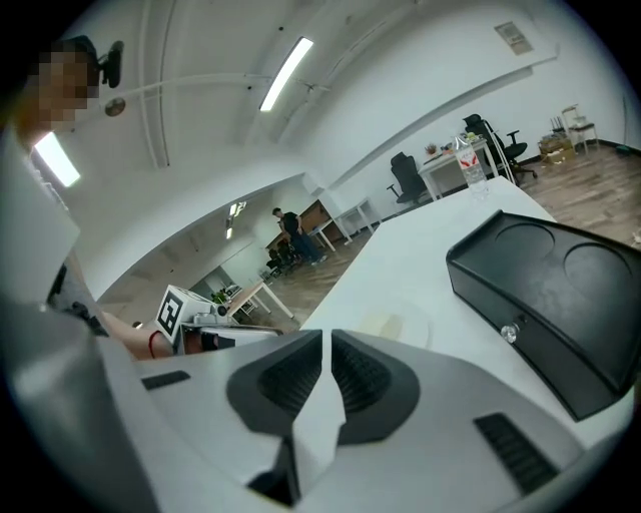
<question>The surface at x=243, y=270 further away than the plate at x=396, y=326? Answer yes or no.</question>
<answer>yes</answer>
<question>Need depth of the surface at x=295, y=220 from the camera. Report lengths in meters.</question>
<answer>3.465</answer>
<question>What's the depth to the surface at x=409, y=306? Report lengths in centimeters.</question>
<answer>24.7</answer>
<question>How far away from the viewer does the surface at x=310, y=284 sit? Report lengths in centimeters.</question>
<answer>293.6</answer>
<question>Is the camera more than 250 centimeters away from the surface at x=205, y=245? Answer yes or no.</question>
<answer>yes</answer>
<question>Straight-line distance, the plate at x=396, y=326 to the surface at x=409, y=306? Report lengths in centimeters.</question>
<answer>4.6</answer>
